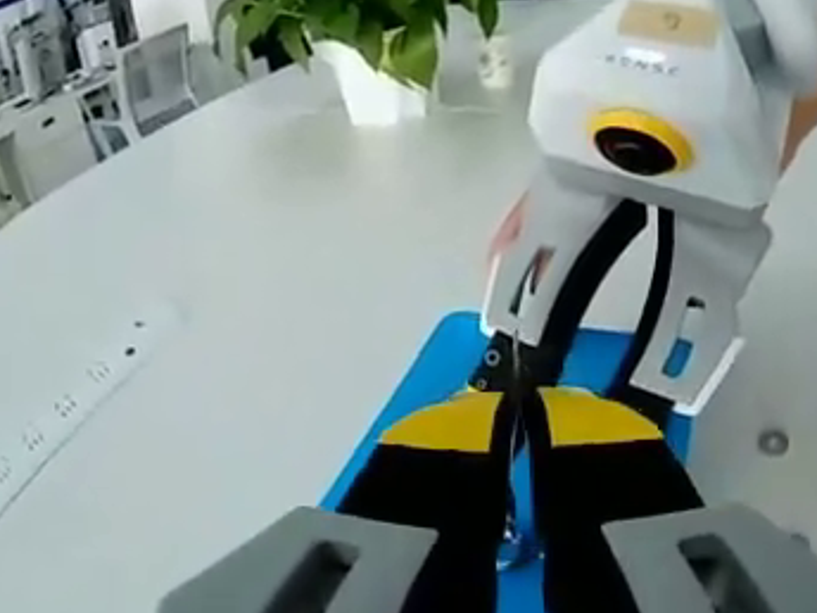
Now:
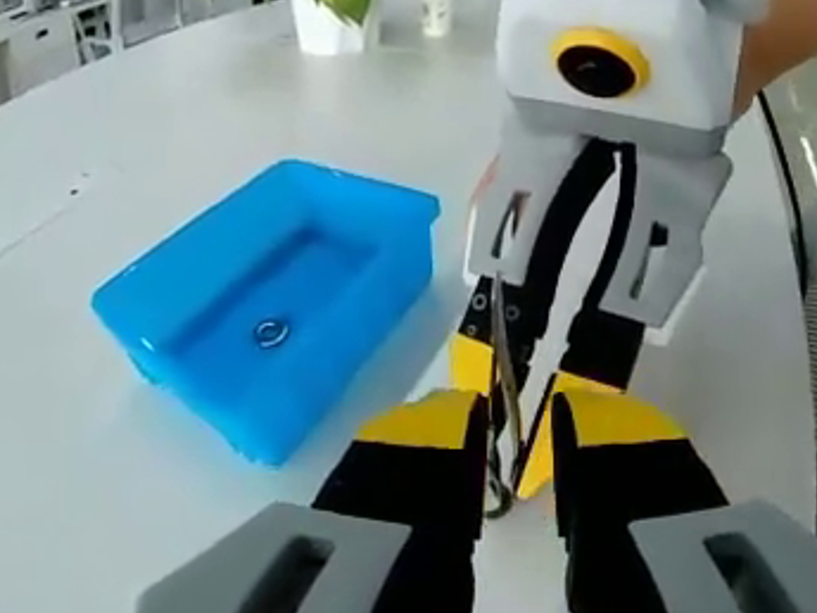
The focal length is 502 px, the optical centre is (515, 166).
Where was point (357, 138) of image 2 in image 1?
[478, 237]
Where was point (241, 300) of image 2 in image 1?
hidden
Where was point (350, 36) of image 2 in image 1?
[411, 101]
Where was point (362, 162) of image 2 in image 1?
hidden
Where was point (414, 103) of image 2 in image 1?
[522, 178]
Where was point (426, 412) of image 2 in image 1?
on the gripper
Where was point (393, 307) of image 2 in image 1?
hidden
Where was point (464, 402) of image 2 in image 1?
on the gripper
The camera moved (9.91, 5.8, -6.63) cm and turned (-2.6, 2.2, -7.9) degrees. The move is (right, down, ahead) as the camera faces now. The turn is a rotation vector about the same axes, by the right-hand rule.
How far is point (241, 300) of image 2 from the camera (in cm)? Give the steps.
In image 1: hidden, so can't triangulate
Depth: about 25.5 cm
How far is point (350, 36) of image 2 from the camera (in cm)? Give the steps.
In image 1: (411, 101)
Lens distortion: too large to triangulate
Depth: about 70.9 cm
